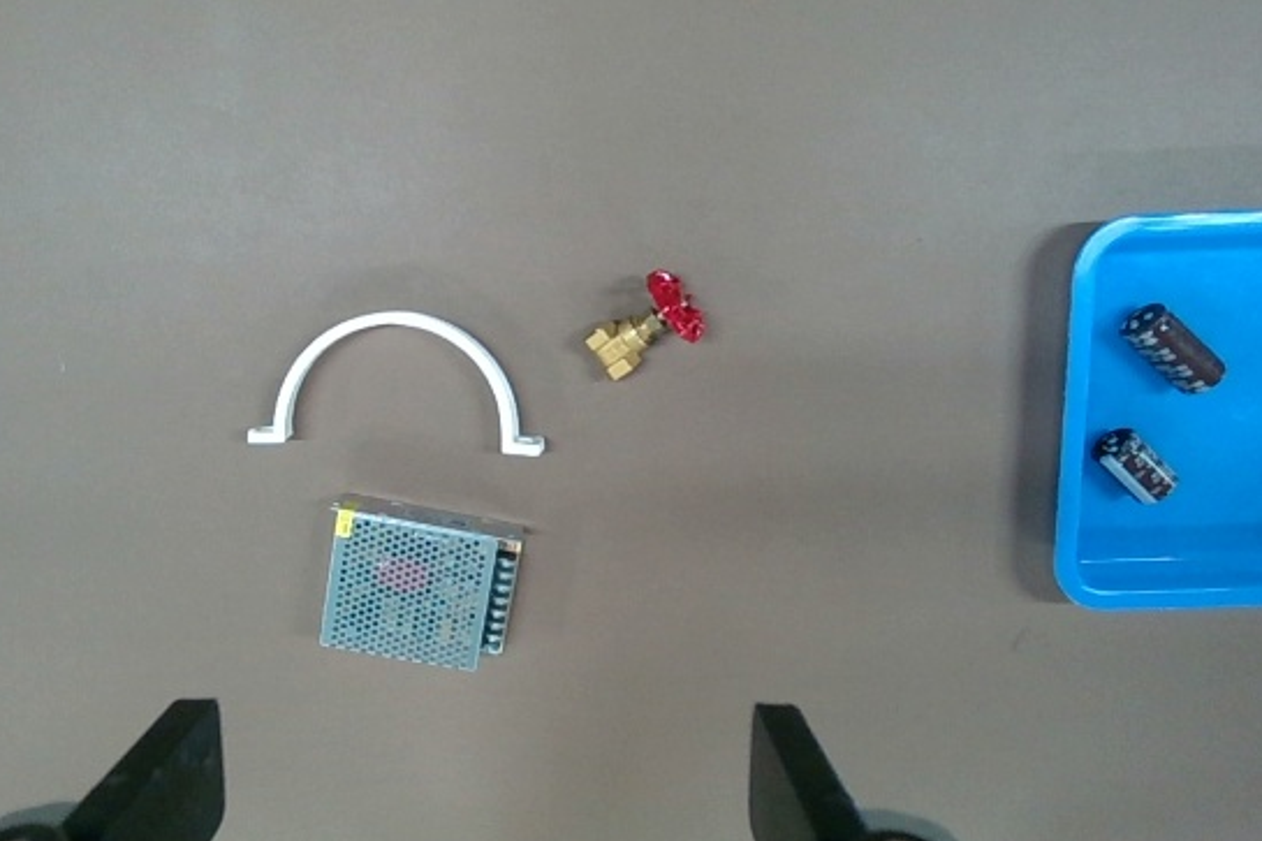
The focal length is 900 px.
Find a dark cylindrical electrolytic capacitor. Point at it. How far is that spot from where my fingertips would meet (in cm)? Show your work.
Where the fingertips would meet: pixel (486, 752), depth ≈ 16.4 cm
Dark cylindrical electrolytic capacitor: pixel (1170, 346), depth ≈ 56.5 cm
Ahead = object depth − fingertip depth = 56.5 − 16.4 = 40.1 cm
Right of the fingertips ≈ 41.0 cm
Down from the fingertips ≈ -10.5 cm
Straight-line distance = √(ahead² + right² + down²) = √(40.1² + 41.0² + (-10.5)²) = 58.3 cm
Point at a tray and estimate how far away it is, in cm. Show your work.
Location: (1200, 547)
Edges: (1165, 216), (1165, 608)
Apparent size = 608 − 216 = 392 px
True size ≈ 26.2 cm
Depth = focal length × true size / apparent size = 900 × 26.2 / 392 = 60.2 cm
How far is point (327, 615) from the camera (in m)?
0.62
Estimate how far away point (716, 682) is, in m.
0.65
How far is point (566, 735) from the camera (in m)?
0.66
